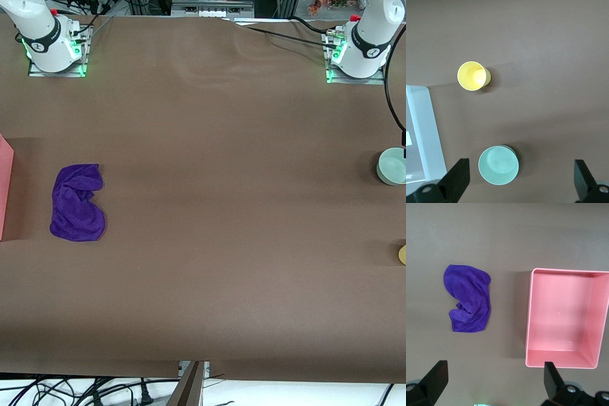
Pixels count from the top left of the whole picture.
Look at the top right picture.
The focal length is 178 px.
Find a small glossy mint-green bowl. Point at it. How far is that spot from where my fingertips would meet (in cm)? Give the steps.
Where the fingertips would meet: pixel (522, 162), depth ≈ 16.4 cm
Small glossy mint-green bowl: pixel (498, 165), depth ≈ 57.3 cm
Forward = object depth − fingertip depth = 57.3 − 16.4 = 40.9 cm
Right of the fingertips ≈ -10.5 cm
Down from the fingertips ≈ 16.5 cm
Distance = √(forward² + right² + down²) = √(40.9² + (-10.5)² + 16.5²) = 45.3 cm
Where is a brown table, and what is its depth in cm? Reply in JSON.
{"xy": [592, 75], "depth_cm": 53.1}
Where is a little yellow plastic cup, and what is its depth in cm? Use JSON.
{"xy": [473, 76], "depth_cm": 53.8}
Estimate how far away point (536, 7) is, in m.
0.52
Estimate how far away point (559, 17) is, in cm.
51.7
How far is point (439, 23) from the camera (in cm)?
53.2
